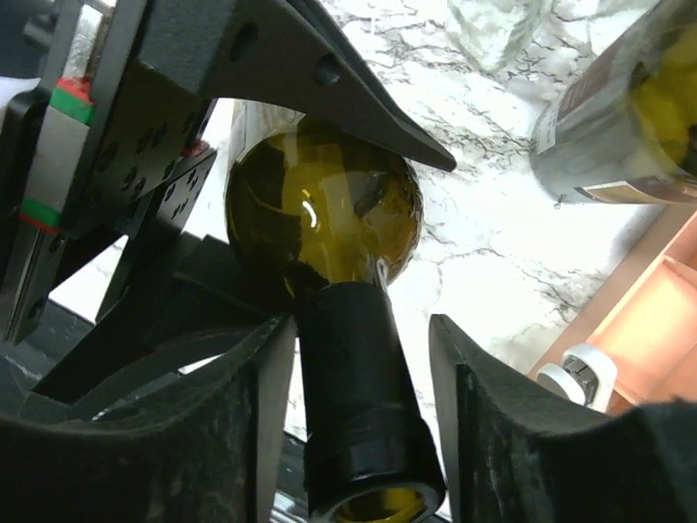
Which one is more distant from the lens: the surface at (274, 76) or the surface at (149, 302)?
The surface at (149, 302).

Which one is more distant from the lens: the surface at (657, 173) or the surface at (222, 280)?
The surface at (222, 280).

Which one is more distant from the lens: the surface at (474, 224) or the surface at (300, 169)?
The surface at (474, 224).

Give the depth of the surface at (403, 160) relative to the camera. Give it in millimeters.
About 165 mm.

